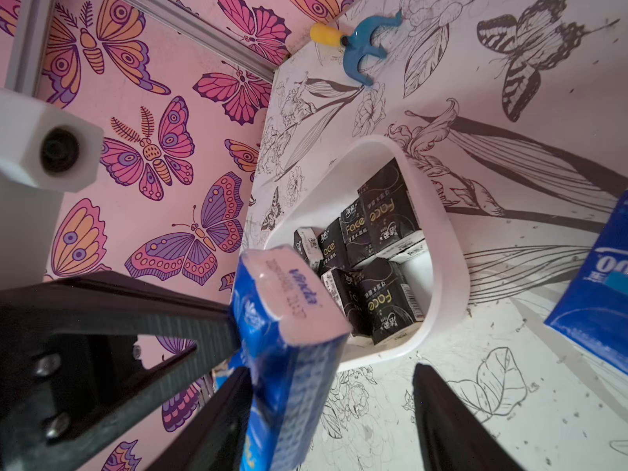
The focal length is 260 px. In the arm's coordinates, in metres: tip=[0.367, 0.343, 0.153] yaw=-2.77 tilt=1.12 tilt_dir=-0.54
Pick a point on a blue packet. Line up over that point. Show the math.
Blue packet: at (288, 326)
Where the gripper would land: (334, 381)
Offset right in the picture ≈ 0.012 m (measured parallel to the ground, though from here the point appears left of the landing spot)
Offset up in the picture ≈ 0.017 m
Picture right, in the arm's axes = (cos(yaw), sin(yaw)) = (cos(-2.77), sin(-2.77)) = (-0.932, -0.363)
Picture up, in the arm's axes = (-sin(yaw), cos(yaw)) = (0.363, -0.932)
Move = offset right × picture right + offset up × picture up = 0.012 × (-0.932, -0.363) + 0.017 × (0.363, -0.932) = (-0.005, -0.020) m
Target = tip + move = (0.367, 0.343) + (-0.005, -0.020) = (0.362, 0.323) m
Distance to move = √((-0.005)² + (-0.020)²) = 0.021 m
Lined up already (within 0.02 m)? 0.021 ≥ 0.02, so no
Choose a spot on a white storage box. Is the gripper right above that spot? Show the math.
White storage box: at (451, 261)
Where the gripper would land: (334, 381)
Offset right in the picture ≈ -0.001 m
Offset up in the picture ≈ 0.056 m
Picture right, in the arm's axes = (cos(yaw), sin(yaw)) = (cos(-2.77), sin(-2.77)) = (-0.932, -0.363)
Picture up, in the arm's axes = (-sin(yaw), cos(yaw)) = (0.363, -0.932)
Move = offset right × picture right + offset up × picture up = -0.001 × (-0.932, -0.363) + 0.056 × (0.363, -0.932) = (0.021, -0.052) m
Target = tip + move = (0.367, 0.343) + (0.021, -0.052) = (0.388, 0.291) m
Distance to move = √(0.021² + (-0.052)²) = 0.056 m
Lined up (within 0.02 m)? 0.056 ≥ 0.02, so no
